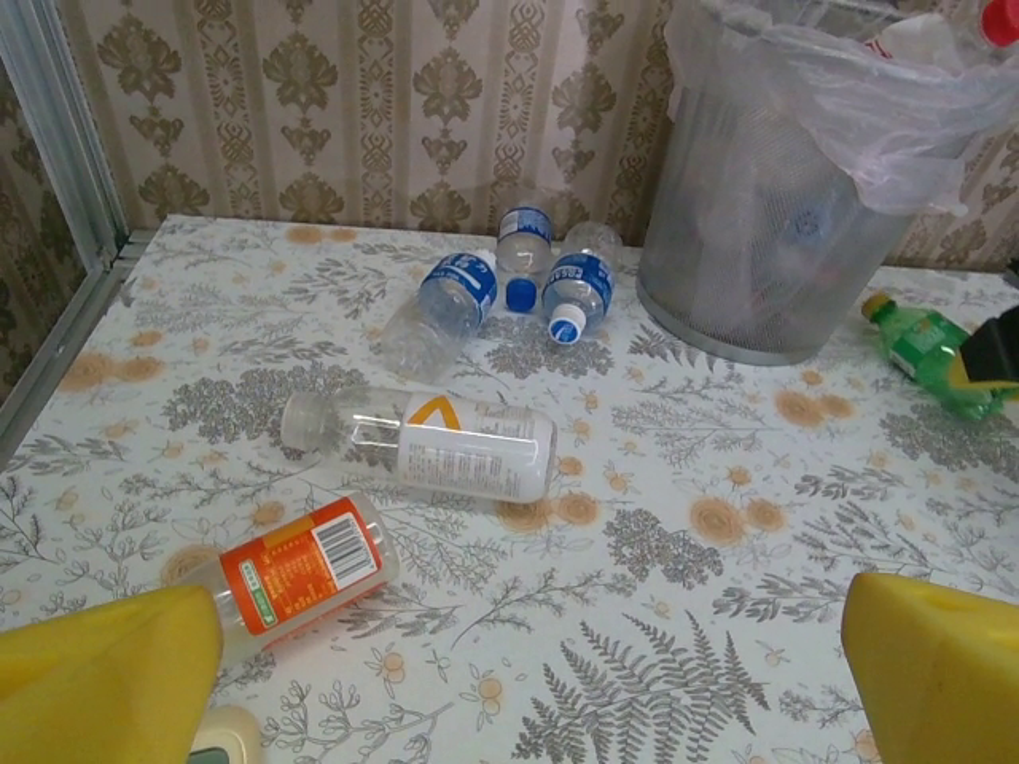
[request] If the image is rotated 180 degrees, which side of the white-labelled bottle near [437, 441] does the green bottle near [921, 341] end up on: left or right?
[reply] Left.
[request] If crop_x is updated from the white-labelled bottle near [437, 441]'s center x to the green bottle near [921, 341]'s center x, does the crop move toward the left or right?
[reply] Right.
